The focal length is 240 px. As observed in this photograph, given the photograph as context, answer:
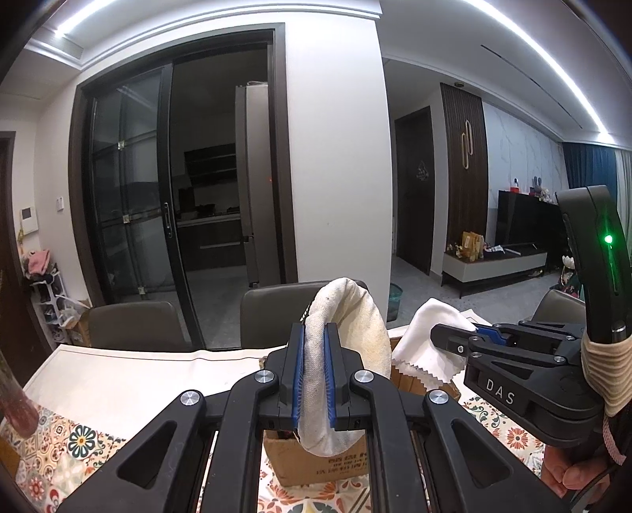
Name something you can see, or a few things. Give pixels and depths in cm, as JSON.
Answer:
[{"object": "box", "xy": [316, 462], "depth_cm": 21.6}, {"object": "thick off-white cloth", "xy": [356, 320], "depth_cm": 14.5}]

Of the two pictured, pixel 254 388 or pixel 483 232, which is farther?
pixel 483 232

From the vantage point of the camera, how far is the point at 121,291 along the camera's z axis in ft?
4.569

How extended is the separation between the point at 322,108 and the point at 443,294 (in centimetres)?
216.1

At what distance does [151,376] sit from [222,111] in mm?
3470

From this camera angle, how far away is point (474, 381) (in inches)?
3.31

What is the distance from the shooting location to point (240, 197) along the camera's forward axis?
1492 millimetres

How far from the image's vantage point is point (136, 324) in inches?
22.38

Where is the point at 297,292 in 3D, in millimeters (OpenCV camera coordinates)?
(-44, 66, 675)

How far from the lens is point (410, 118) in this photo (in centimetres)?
263.0

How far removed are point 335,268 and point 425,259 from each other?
1.957 metres

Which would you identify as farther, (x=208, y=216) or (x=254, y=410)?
(x=208, y=216)

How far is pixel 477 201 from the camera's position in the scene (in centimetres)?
229.9

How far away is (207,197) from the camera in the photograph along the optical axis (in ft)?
10.918

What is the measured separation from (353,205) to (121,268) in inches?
64.81

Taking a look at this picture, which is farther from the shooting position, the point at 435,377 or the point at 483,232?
the point at 483,232

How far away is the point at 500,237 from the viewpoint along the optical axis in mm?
2380

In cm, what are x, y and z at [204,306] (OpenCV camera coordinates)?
(-113.5, 39.9, 233.4)
